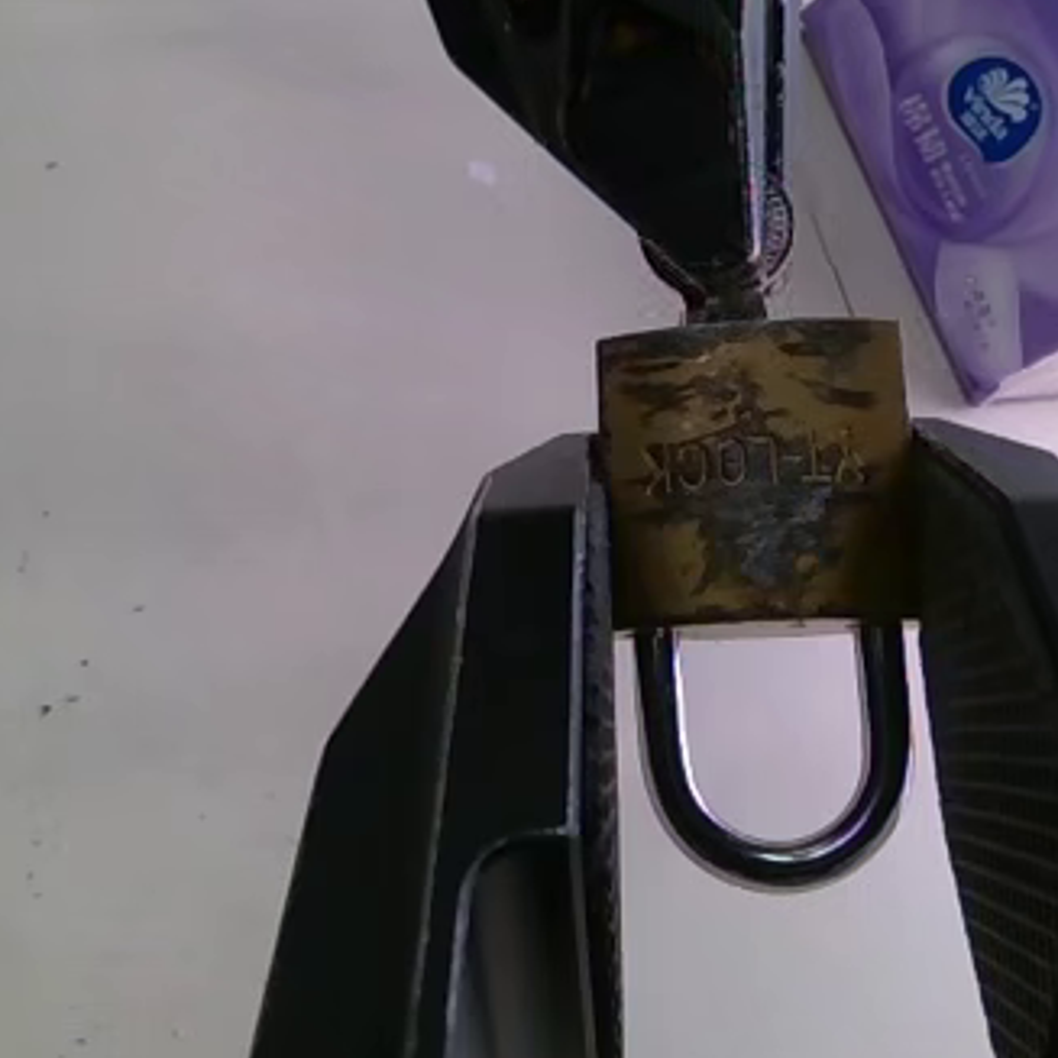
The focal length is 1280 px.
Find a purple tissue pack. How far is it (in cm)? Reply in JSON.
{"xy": [1043, 121], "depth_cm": 32.8}
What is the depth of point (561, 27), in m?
0.111
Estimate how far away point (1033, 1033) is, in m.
0.068
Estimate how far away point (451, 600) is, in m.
0.074
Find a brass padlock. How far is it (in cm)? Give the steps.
Position in the image: (755, 438)
Endpoints: (751, 325), (760, 619)
Apparent span = √((760 - 751)² + (619 - 325)²) = 294 px
Real span ≈ 2.3 cm
Depth = focal length × real span / apparent span = 1280 × 2.3 / 294 = 10.0 cm
